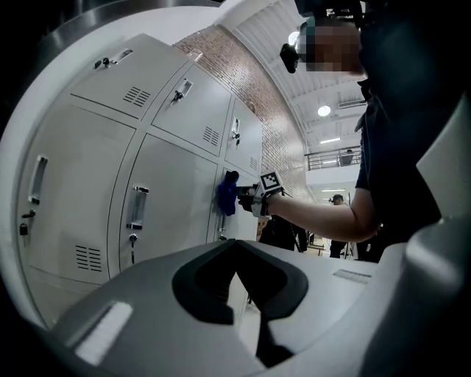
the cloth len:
0.169 meters
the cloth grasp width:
0.075 meters
